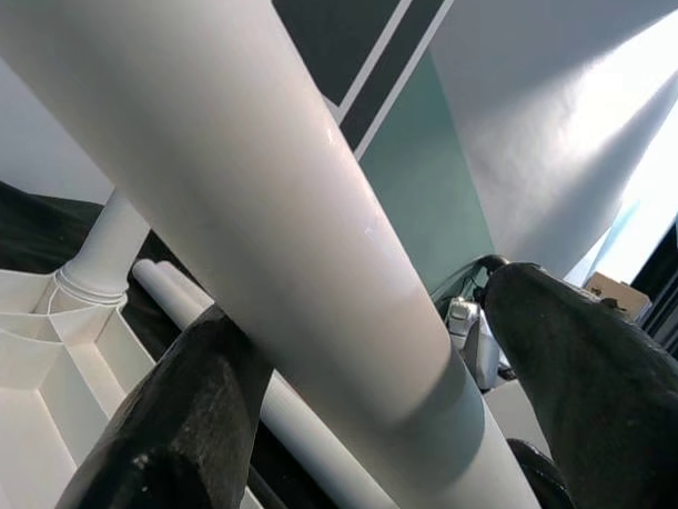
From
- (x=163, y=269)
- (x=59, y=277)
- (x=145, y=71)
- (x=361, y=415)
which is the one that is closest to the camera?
(x=145, y=71)

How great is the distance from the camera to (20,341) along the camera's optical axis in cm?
27.1

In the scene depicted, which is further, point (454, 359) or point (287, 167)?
point (454, 359)

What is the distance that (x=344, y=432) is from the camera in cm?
8.6

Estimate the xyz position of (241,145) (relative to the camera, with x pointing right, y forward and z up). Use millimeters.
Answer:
(-13, 62, 15)

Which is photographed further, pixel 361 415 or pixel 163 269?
pixel 163 269

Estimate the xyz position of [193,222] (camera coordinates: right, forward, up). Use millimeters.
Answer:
(-21, 65, 5)

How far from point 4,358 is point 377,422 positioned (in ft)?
0.926

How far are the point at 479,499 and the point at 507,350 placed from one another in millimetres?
32

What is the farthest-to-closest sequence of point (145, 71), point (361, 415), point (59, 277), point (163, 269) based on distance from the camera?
point (163, 269) > point (59, 277) > point (361, 415) > point (145, 71)

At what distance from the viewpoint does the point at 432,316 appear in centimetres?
8.6

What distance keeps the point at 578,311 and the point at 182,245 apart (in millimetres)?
64

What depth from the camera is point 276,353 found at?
7.8cm

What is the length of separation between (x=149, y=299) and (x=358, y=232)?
0.500 metres

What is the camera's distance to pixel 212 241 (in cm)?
6.7

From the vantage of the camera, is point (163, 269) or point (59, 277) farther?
point (163, 269)

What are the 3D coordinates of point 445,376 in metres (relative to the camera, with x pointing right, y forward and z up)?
(0.020, 0.086, -0.023)

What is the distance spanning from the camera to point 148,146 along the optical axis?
0.199 ft

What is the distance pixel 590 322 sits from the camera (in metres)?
0.069

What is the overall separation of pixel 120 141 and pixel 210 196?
0.014 metres

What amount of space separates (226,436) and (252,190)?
0.120 feet

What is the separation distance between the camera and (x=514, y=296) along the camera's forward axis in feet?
0.287

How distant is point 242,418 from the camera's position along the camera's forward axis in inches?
2.82
